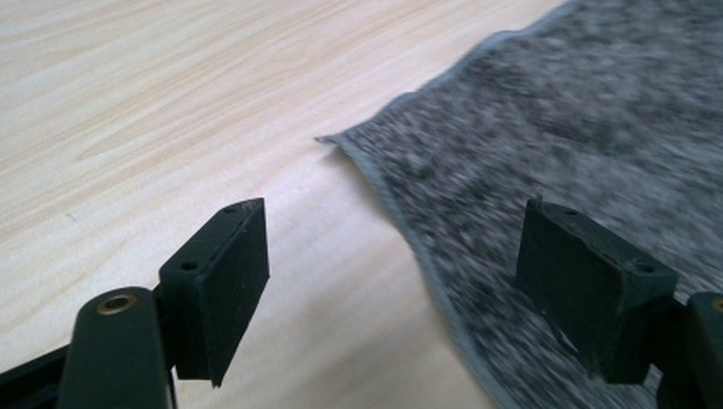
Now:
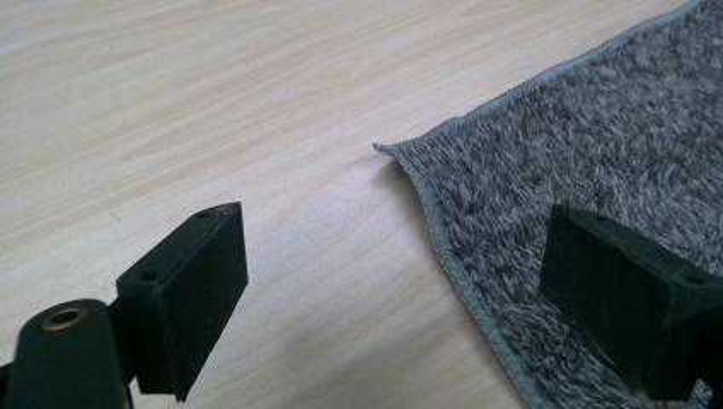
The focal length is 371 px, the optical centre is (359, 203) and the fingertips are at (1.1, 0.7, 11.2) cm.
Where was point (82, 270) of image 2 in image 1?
[40, 272]
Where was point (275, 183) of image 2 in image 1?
[228, 173]
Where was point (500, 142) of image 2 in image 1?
[451, 110]
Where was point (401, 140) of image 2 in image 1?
[350, 125]
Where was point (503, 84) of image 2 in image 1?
[457, 55]
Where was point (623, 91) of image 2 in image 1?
[569, 60]
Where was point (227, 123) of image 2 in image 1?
[180, 116]
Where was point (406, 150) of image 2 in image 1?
[353, 134]
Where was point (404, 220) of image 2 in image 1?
[357, 202]
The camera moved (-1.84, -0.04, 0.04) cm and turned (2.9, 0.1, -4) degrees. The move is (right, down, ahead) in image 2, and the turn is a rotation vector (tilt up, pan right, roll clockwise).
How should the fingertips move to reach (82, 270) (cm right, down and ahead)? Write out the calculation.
Match in image 1: (40, 272)
Lens distortion: small
With the camera's turn undone = (40, 272) rotated by (-2.9, -0.1, 4) degrees = (31, 269)
Disparity in x = 31 - 82 = -51 px
Pixels from centre = 31 - 359 = -328 px
Depth = (focal length * move right - pixels from centre * move ahead) / disparity = (371 * (-1.84) - (-328) * 0.04) / (-51) = (-682.64 - (-13.12)) / (-51) = -669.52 / (-51) = 13.1 cm
Right of the camera = (x - centre x) * depth / focal length = (82 - 359) * 13.1 / 371 = -9.8 cm
Down from the camera = (y - centre y) * depth / focal length = (270 - 203) * 13.1 / 371 = 2.4 cm
Offset = (right, down, depth) - fingertips = (-9.8, 2.4, 13.1) - (1.1, 0.7, 11.2) = (-10.9, 1.7, 1.9) cm
Between the fingers? no
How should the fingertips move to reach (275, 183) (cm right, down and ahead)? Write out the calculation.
Match in image 1: (228, 173)
Lens distortion: small
With the camera's turn undone = (228, 173) rotated by (-2.9, -0.1, 4) degrees = (229, 183)
Disparity in x = 229 - 275 = -46 px
Pixels from centre = 229 - 359 = -130 px
Depth = (focal length * move right - pixels from centre * move ahead) / disparity = (371 * (-1.84) - (-130) * 0.04) / (-46) = (-682.64 - (-5.2)) / (-46) = -677.44 / (-46) = 14.7 cm
Right of the camera = (x - centre x) * depth / focal length = (275 - 359) * 14.7 / 371 = -3.3 cm
Down from the camera = (y - centre y) * depth / focal length = (183 - 203) * 14.7 / 371 = -0.8 cm
Offset = (right, down, depth) - fingertips = (-3.3, -0.8, 14.7) - (1.1, 0.7, 11.2) = (-4.4, -1.5, 3.5) cm
Between the fingers? no
